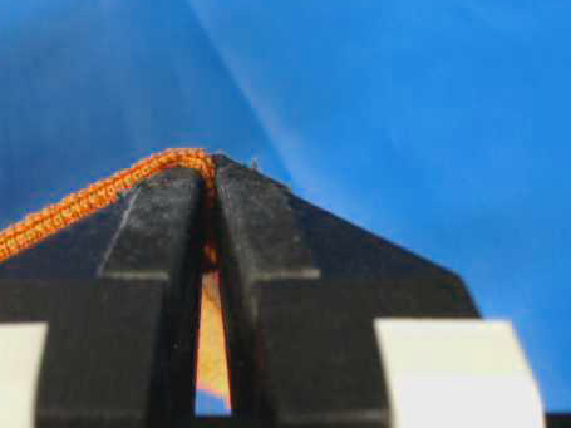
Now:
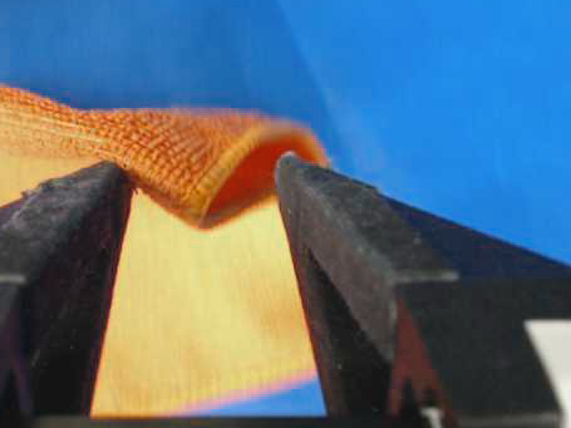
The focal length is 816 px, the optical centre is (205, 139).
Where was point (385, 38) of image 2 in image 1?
[244, 27]
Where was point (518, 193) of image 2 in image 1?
[366, 131]
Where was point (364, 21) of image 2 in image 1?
[226, 17]
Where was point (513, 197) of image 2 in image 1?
[362, 135]
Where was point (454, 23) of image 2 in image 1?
[298, 8]
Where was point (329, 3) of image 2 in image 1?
[196, 7]
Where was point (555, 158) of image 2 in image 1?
[392, 100]
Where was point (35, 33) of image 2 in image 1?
out of view
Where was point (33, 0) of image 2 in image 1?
out of view
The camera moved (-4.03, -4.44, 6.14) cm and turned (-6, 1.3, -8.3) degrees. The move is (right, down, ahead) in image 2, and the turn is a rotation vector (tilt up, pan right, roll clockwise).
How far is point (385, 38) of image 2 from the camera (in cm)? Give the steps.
Match in image 1: (244, 27)
Lens distortion: small
With the camera's turn undone = (244, 27) rotated by (6, -1.3, 8.3) degrees = (248, -56)
Disparity in x = 248 - 385 = -137 px
Pixels from centre = 248 - 205 = 43 px
Depth = (focal length × move right - pixels from centre × move ahead) / disparity = (816 × (-4.03) - 43 × 6.14) / (-137) = (-3288.48 - 264.02) / (-137) = -3552.5 / (-137) = 25.9 cm
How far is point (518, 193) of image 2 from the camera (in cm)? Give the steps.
Match in image 1: (366, 131)
Lens distortion: small
With the camera's turn undone = (366, 131) rotated by (6, -1.3, 8.3) degrees = (353, 68)
Disparity in x = 353 - 518 = -165 px
Pixels from centre = 353 - 205 = 148 px
Depth = (focal length × move right - pixels from centre × move ahead) / disparity = (816 × (-4.03) - 148 × 6.14) / (-165) = (-3288.48 - 908.72) / (-165) = -4197.2 / (-165) = 25.4 cm
